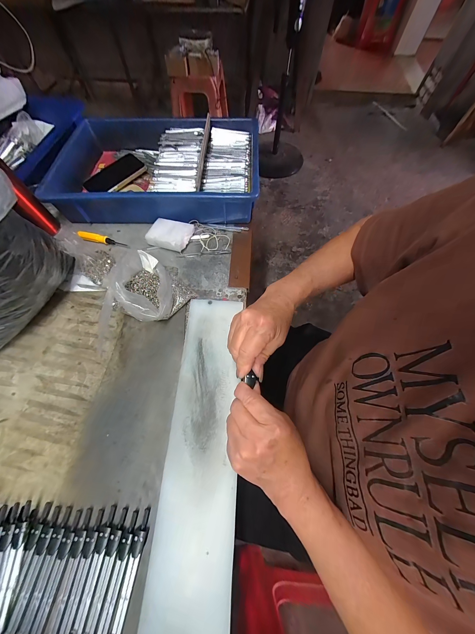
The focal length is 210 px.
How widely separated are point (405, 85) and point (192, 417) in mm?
2637

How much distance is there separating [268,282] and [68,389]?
0.96 metres

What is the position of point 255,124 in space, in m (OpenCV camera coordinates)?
(0.042, -0.454, 0.506)

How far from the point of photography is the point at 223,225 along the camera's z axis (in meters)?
0.46

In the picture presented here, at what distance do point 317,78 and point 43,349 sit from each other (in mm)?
2547

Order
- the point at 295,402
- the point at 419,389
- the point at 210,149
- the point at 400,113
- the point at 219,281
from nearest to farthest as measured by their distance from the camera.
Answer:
the point at 419,389
the point at 295,402
the point at 219,281
the point at 210,149
the point at 400,113

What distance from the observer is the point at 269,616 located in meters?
0.49

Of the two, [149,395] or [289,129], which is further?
[289,129]

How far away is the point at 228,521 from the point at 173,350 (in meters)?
0.23

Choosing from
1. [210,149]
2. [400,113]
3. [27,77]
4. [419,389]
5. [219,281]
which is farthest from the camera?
[400,113]

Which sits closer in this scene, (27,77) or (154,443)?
(154,443)

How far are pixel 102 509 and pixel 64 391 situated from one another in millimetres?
167

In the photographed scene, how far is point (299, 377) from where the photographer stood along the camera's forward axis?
0.36 metres

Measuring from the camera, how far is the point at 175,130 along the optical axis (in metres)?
0.50

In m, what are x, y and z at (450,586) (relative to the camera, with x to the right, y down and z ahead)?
(0.133, 0.168, 0.134)

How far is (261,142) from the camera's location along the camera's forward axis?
1.51m

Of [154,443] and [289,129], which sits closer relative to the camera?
[154,443]

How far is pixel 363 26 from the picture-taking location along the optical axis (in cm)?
146.0

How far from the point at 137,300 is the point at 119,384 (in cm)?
13.0

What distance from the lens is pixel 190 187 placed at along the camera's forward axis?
0.46 m

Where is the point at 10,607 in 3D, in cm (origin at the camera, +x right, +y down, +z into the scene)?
(-23.5, 30.0, 22.2)

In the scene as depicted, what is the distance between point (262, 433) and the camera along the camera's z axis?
0.20 metres

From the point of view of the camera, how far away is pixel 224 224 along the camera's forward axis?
459mm
